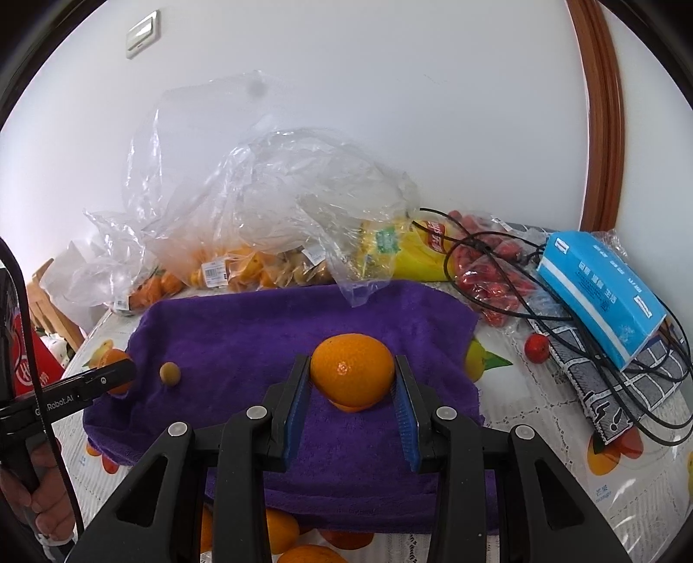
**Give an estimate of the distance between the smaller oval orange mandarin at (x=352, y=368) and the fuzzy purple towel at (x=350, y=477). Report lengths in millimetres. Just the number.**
106

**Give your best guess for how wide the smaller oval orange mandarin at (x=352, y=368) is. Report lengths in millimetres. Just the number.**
34

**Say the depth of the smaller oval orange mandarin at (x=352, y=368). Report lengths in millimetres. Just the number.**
100

